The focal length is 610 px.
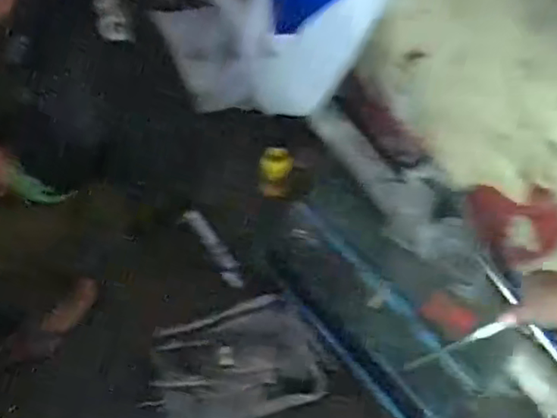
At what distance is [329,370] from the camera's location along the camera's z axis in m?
1.253

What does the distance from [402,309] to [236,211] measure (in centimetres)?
41.1

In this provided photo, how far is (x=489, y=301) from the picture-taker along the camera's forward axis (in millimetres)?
1165

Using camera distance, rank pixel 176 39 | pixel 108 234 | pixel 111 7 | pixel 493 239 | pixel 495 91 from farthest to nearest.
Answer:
pixel 176 39
pixel 108 234
pixel 493 239
pixel 495 91
pixel 111 7

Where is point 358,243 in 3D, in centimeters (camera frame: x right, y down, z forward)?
(16.6, 7.5, 128.1)

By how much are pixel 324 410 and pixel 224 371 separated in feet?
0.748

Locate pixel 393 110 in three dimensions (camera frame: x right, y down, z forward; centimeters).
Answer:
(24.9, -21.2, 136.8)

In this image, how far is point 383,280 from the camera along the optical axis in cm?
122.7

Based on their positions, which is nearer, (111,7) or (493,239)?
(111,7)

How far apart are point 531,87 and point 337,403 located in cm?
70.5

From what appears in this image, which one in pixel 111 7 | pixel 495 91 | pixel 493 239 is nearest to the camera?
pixel 111 7

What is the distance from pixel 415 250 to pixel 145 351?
0.608 metres

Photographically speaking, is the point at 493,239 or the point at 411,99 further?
the point at 411,99

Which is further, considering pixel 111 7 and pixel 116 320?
pixel 116 320

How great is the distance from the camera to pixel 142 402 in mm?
1236

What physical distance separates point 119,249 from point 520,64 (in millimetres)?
855

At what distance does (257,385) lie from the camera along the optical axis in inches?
50.79

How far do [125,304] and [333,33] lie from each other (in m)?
0.758

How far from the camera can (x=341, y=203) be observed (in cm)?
135.9

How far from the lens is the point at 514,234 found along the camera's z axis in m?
1.166

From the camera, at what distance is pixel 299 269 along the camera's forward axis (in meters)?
1.371

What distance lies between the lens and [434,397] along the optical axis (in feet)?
3.948

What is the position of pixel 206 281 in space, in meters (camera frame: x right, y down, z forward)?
(-0.165, 0.167, 1.367)
